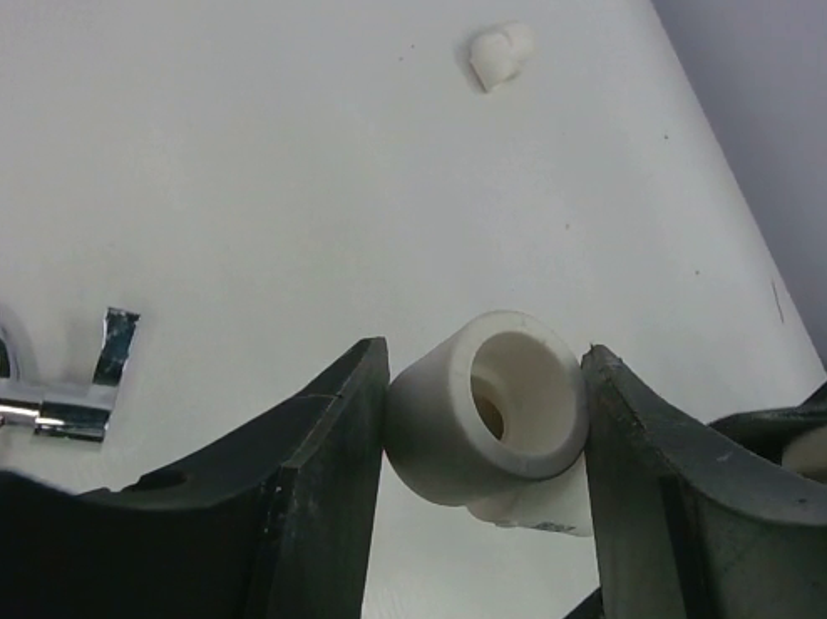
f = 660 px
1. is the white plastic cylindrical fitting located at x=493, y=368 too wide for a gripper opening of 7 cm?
no
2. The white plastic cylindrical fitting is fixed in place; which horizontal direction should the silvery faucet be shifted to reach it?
right
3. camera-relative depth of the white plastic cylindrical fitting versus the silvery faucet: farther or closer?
closer
